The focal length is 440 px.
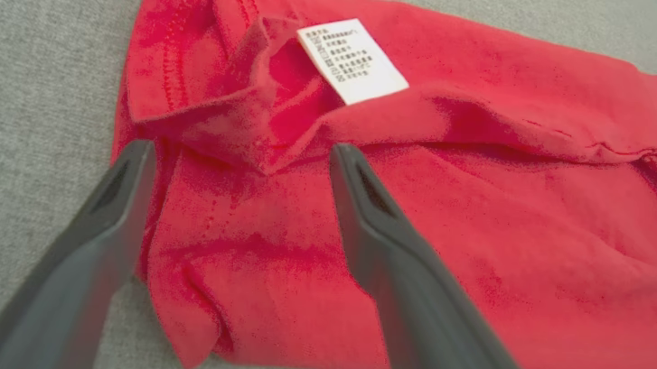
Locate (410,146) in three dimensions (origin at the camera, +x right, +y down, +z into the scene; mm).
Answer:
(30, -15, 172)

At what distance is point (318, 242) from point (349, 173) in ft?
0.152

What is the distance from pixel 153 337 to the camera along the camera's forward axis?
0.120 m

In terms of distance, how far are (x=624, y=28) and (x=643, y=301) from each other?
221 millimetres

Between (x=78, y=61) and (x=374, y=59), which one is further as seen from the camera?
(x=374, y=59)

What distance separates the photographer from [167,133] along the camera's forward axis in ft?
0.371

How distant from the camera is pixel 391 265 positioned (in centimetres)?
8.2

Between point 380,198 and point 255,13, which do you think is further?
point 255,13

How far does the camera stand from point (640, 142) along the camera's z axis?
0.254 meters

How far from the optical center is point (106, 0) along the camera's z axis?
0.131m

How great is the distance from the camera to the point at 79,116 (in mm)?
118

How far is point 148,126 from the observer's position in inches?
4.45

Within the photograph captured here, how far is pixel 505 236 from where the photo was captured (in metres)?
0.190

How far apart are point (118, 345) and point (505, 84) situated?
0.191 m

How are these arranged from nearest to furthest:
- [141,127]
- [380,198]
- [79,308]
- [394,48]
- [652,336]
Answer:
[79,308], [380,198], [141,127], [394,48], [652,336]

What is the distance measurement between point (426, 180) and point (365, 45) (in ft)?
0.187

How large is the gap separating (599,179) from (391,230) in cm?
19.5

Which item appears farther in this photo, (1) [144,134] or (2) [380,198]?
(1) [144,134]

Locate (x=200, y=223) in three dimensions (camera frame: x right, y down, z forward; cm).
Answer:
(-3.4, 1.1, 11.7)

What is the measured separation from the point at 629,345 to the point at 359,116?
16.4cm

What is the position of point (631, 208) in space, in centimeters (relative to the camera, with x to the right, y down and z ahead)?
(14.6, 1.1, 24.9)

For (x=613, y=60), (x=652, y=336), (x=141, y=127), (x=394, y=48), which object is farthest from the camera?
(x=613, y=60)

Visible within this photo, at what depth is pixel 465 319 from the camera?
0.240ft
